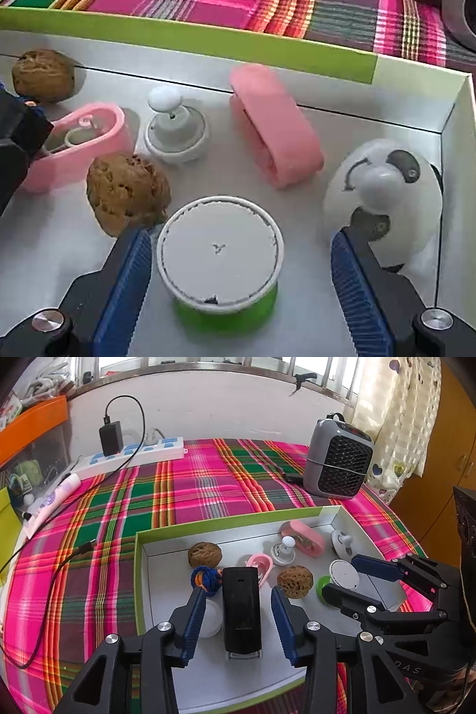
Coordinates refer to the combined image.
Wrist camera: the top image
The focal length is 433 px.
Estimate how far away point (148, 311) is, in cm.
13.0
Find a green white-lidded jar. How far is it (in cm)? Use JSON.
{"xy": [221, 262], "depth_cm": 10.7}
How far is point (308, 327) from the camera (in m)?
0.12
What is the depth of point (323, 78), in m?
0.17
